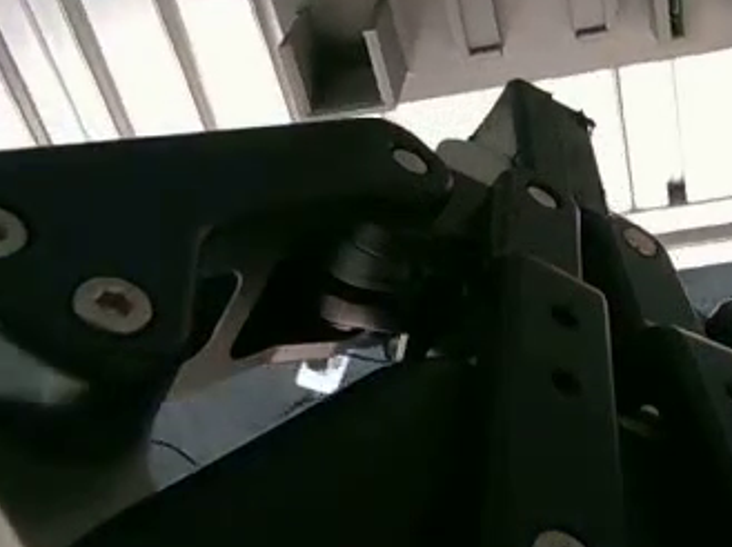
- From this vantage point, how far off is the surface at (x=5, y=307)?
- About 0.074 m
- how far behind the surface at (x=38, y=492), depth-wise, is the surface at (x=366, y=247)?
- About 0.037 m
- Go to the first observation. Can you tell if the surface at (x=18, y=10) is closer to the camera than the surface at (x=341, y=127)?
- Nope
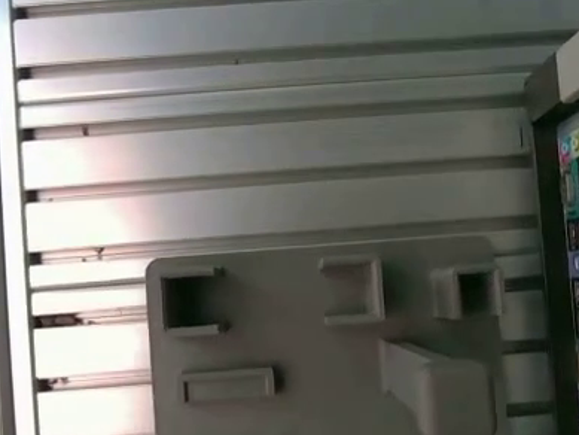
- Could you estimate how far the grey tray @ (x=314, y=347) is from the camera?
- About 0.358 m
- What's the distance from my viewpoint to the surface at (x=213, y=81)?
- About 0.387 m
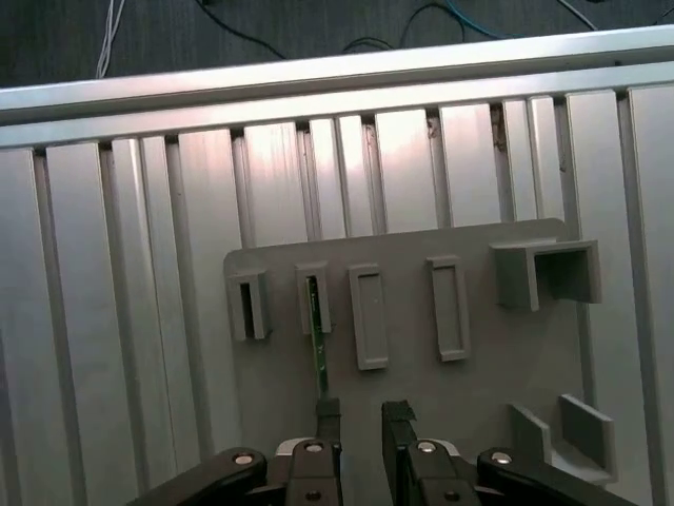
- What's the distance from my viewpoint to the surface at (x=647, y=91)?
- About 0.257 m
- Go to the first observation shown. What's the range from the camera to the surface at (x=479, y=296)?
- About 0.104 m
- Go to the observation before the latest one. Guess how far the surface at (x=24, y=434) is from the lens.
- About 0.357 m
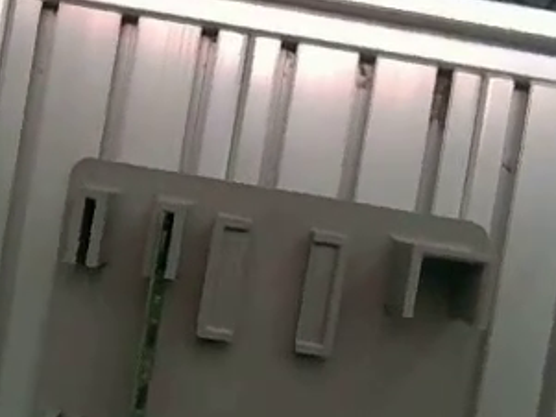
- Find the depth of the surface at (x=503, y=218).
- About 0.374 m
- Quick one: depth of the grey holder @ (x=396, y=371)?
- About 0.361 m
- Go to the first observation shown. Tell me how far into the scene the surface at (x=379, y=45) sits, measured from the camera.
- About 0.319 m
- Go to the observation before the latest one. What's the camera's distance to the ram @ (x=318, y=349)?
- About 0.232 m
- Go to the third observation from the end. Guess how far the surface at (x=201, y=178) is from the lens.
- About 0.380 m
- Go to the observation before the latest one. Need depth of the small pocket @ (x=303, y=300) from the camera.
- About 0.231 m
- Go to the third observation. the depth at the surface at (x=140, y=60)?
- About 1.072 m
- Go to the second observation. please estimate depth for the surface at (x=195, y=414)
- About 0.352 m
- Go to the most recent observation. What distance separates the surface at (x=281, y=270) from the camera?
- About 0.356 m
